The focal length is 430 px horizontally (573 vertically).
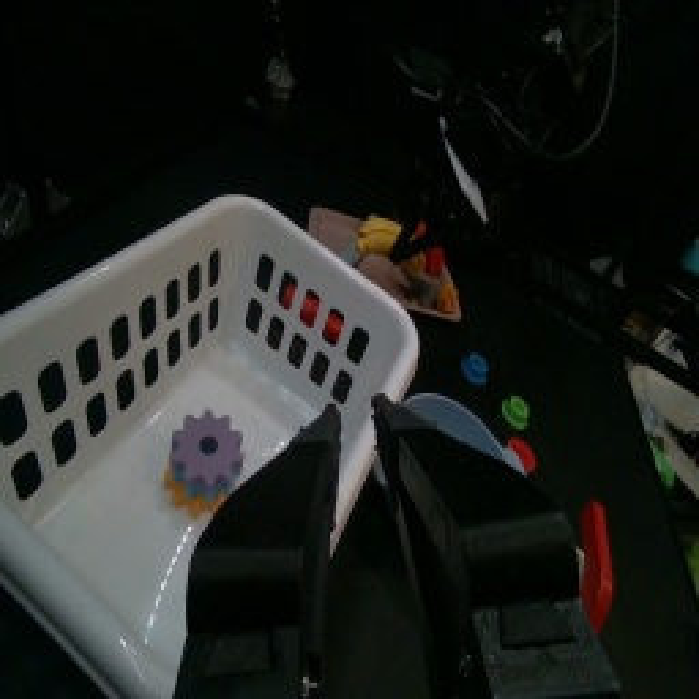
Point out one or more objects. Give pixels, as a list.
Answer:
- purple gear [206,446]

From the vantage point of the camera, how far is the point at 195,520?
333 millimetres

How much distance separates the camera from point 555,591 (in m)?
0.062

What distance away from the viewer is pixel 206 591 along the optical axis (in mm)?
62

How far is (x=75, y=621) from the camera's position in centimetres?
17.0

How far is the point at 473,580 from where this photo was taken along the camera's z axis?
6.1cm
